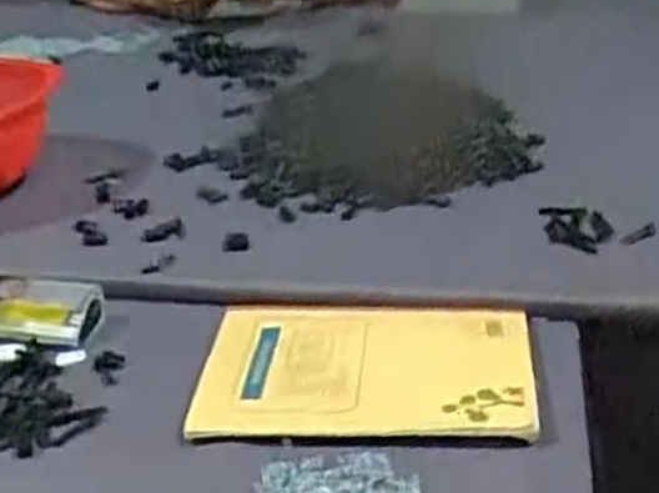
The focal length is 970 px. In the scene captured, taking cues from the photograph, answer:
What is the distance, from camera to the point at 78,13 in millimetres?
1424

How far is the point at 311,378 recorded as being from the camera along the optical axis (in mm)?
607

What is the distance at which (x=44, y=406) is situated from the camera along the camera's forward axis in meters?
0.62

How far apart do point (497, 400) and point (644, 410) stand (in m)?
0.12

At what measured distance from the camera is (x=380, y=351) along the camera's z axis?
2.033 ft

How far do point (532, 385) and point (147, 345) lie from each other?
269 mm

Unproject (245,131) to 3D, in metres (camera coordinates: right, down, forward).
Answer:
(-0.090, -0.122, 1.060)

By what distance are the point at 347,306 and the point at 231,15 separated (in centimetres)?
78.0

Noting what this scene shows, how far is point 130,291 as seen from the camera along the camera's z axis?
2.434 feet

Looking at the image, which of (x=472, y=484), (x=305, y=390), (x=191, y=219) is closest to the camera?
(x=472, y=484)

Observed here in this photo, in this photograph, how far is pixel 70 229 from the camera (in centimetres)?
81.2

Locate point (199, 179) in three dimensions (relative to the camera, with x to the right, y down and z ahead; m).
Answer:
(-0.118, -0.060, 0.896)

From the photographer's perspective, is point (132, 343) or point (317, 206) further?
point (317, 206)

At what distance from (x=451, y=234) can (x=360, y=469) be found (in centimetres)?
58.5

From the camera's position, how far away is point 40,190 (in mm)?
908

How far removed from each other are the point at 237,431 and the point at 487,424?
0.15m

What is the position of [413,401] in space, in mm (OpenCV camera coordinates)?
(51, 94, 579)

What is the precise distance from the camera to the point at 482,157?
0.91 metres

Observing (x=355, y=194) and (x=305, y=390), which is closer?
(x=305, y=390)

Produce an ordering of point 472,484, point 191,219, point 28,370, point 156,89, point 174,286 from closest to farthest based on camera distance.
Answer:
1. point 472,484
2. point 28,370
3. point 174,286
4. point 191,219
5. point 156,89

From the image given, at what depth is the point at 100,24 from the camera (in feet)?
4.77

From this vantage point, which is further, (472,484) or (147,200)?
(147,200)

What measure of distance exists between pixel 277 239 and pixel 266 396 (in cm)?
25.4
